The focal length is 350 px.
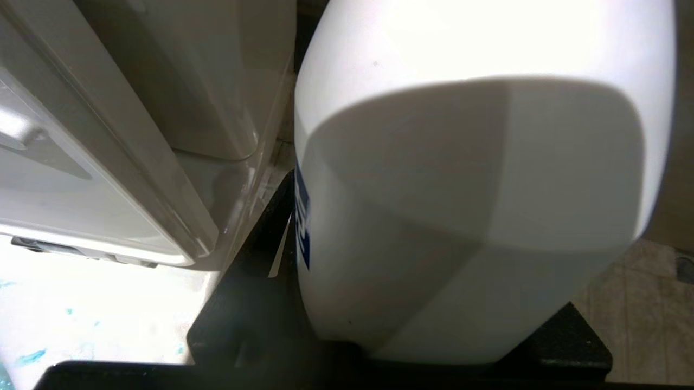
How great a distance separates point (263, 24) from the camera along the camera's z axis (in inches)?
10.06

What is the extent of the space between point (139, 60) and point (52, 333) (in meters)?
0.217

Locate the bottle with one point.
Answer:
(476, 190)

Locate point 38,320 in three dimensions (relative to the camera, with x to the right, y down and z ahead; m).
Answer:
(-0.227, 0.091, 0.253)

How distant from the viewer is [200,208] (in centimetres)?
22.6

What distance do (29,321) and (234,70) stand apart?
23.7 cm

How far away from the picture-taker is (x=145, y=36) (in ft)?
0.521

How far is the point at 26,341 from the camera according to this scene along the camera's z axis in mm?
248

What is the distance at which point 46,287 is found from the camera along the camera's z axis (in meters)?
0.261

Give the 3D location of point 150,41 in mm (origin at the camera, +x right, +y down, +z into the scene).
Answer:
(-93, -73, 162)

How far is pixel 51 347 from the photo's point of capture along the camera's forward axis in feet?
0.815

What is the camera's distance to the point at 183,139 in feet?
0.843

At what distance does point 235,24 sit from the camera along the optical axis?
21.1 centimetres
